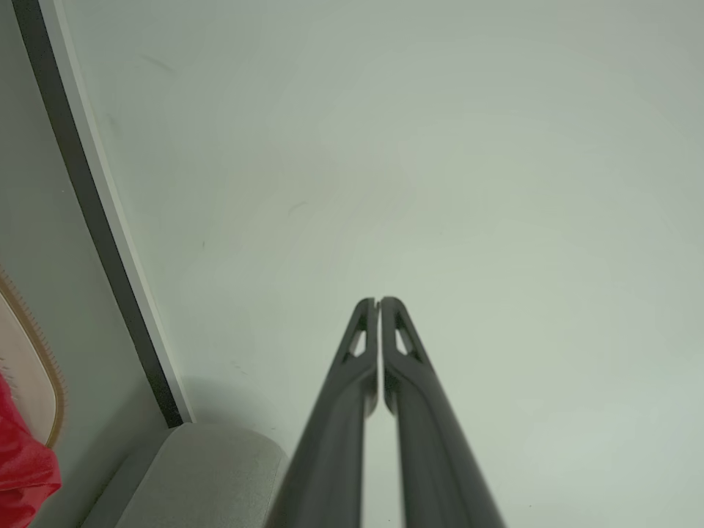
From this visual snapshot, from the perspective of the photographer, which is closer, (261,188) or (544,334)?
(261,188)

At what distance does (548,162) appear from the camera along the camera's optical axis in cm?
54.0

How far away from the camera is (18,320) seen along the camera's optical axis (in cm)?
36.7

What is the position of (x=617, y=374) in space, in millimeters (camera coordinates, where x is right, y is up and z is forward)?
(554, -231, 699)

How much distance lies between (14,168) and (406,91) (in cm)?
55.6

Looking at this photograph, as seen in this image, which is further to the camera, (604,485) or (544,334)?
(604,485)

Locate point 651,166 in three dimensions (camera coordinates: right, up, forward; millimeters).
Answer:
(462, 151, 522)

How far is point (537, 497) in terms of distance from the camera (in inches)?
35.98

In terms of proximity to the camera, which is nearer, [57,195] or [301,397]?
[57,195]

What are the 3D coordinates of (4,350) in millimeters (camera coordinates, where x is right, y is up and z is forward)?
(-375, -93, 381)

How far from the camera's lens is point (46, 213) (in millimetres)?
553

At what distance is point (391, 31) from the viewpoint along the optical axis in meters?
0.482

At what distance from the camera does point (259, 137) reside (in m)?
0.554

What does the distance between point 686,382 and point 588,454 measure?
0.284 metres

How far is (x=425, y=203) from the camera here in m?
0.583

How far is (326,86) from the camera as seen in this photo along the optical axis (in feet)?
1.697

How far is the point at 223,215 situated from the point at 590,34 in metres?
0.601

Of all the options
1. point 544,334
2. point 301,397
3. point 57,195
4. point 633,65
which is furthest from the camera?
point 301,397

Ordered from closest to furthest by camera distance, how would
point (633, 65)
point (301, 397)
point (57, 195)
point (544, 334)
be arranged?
point (633, 65)
point (57, 195)
point (544, 334)
point (301, 397)

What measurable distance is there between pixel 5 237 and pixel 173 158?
0.809 ft

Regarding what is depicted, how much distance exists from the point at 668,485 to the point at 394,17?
4.162 feet

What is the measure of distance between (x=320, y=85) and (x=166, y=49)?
217 millimetres

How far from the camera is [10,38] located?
19.16 inches
